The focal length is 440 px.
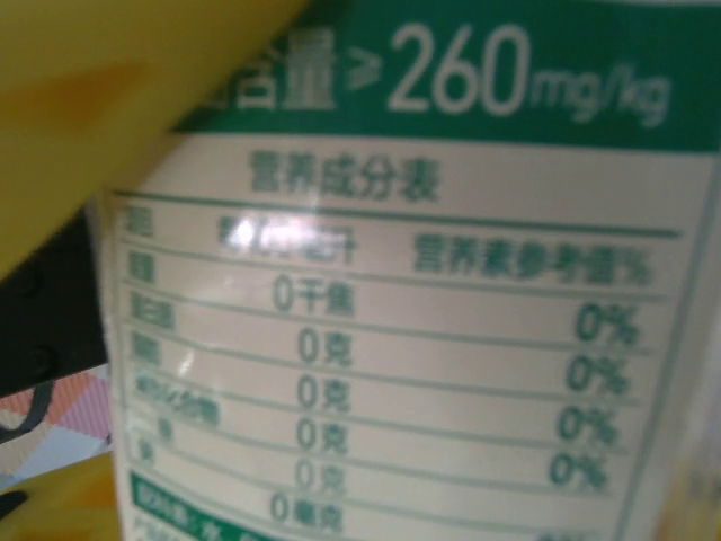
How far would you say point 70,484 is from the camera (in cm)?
6.6

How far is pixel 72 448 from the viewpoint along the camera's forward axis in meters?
0.633

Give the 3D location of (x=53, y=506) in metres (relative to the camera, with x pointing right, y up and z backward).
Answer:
(-0.042, -0.032, -0.061)

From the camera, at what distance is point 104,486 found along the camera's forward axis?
72 millimetres

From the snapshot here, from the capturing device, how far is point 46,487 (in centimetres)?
6.4

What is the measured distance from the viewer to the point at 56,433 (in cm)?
61.4

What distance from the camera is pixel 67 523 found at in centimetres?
5.9

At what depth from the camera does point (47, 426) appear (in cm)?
60.5

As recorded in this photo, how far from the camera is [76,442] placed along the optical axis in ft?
2.079

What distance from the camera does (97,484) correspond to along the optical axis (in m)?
0.070
